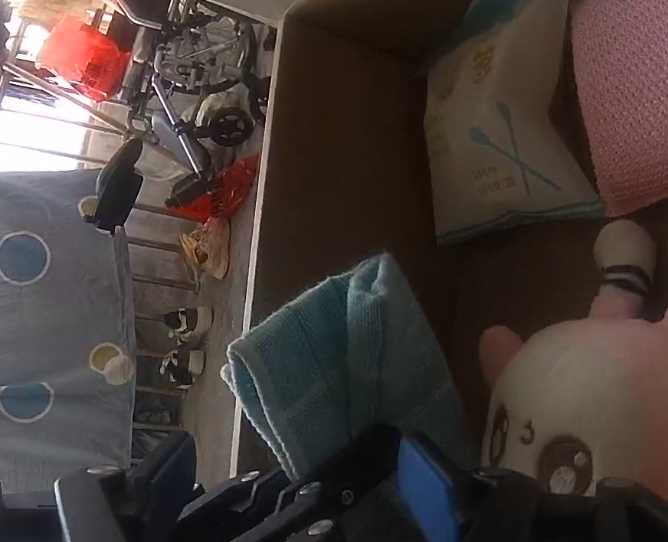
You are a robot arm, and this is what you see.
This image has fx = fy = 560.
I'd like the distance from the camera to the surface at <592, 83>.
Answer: 231 millimetres.
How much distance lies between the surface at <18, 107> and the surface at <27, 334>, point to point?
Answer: 977 millimetres.
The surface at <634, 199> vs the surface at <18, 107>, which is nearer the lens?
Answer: The surface at <634, 199>.
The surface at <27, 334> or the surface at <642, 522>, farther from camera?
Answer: The surface at <27, 334>.
